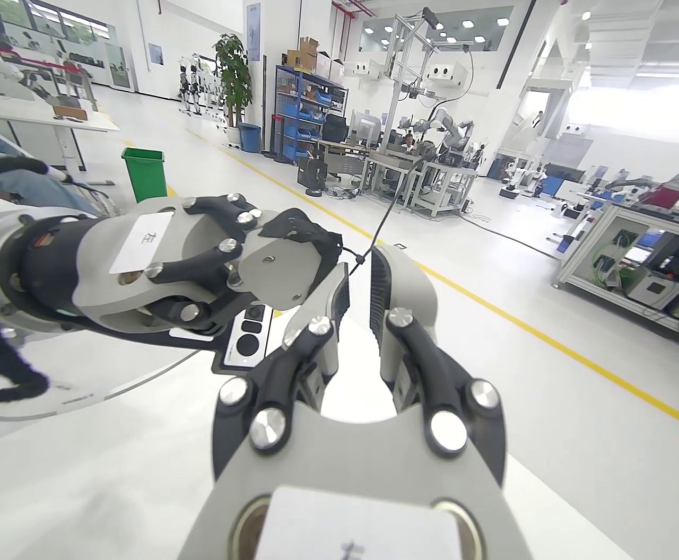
(1) Report the depth value at the point at (606, 519). In cm, please. No need to be exact.
Solution: Approx. 86 centimetres.
(2) Report the depth value at the point at (606, 495). In cm, please. No need to be exact.
Solution: Approx. 93 centimetres.
(3) Report the depth value at the point at (217, 135). In cm, please. No need to be exact.
Solution: Approx. 509 centimetres.
(4) Report the depth value at the point at (616, 458). In cm, please. No need to be exact.
Solution: Approx. 107 centimetres.
(5) Report the depth value at the point at (328, 246). In cm, please. No need to be exact.
Solution: Approx. 12 centimetres.
(6) Report the depth value at the point at (112, 275). In cm, please. No need to be exact.
Solution: Approx. 11 centimetres.
(7) What's the range from the camera to the point at (583, 119)? In cm, please. No need to be exact.
Solution: Approx. 510 centimetres.
